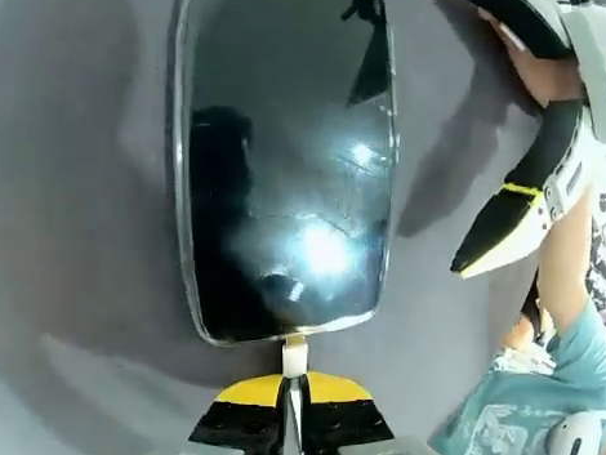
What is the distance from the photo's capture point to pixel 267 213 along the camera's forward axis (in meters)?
0.08

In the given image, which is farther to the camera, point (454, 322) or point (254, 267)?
point (454, 322)

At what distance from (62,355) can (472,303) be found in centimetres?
20.0

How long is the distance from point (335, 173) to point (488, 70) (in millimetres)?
121

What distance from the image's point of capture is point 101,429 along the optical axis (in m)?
0.07

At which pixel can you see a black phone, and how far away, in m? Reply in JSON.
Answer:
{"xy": [289, 160], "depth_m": 0.076}

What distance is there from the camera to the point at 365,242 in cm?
9.1

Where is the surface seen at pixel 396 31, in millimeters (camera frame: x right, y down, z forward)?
(38, -78, 83)

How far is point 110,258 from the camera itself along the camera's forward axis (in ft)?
0.21

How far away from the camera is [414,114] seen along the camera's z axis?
0.09 m

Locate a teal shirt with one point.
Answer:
[521,411]

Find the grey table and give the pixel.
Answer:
(38,199)

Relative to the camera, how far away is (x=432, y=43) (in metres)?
0.09

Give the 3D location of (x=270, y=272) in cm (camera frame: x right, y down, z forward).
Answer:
(-1.0, 1.3, 8.0)

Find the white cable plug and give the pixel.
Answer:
[293,356]

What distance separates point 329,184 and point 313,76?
3.4cm

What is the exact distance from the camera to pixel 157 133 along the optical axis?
2.47 inches

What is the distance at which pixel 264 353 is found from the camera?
3.47 inches

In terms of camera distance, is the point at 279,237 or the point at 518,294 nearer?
the point at 279,237

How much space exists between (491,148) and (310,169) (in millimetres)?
108

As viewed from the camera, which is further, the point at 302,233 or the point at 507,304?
the point at 507,304
